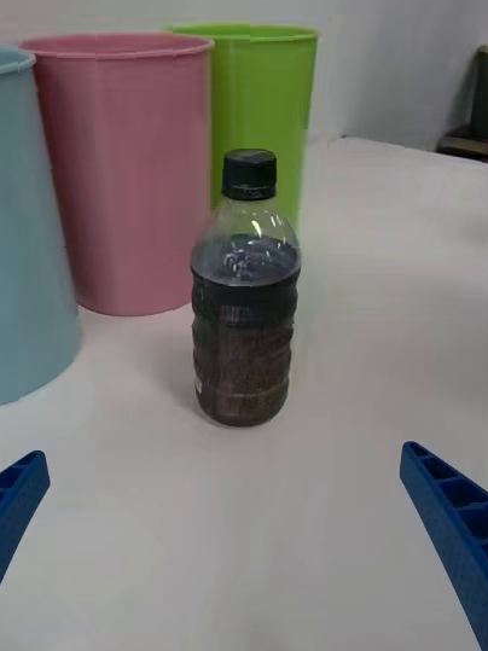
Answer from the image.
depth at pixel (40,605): 0.236 m.
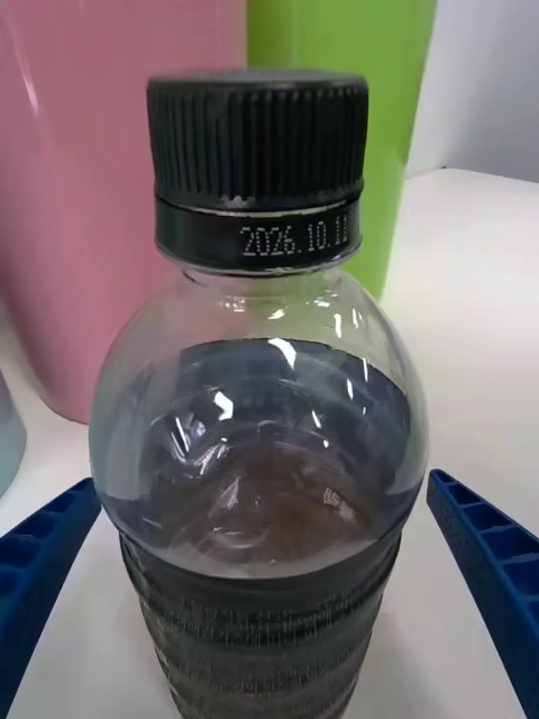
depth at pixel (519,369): 0.297 m.
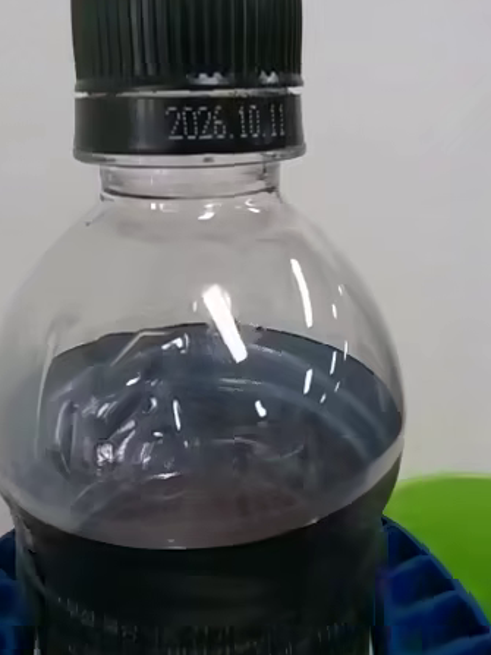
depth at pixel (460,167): 0.391 m.
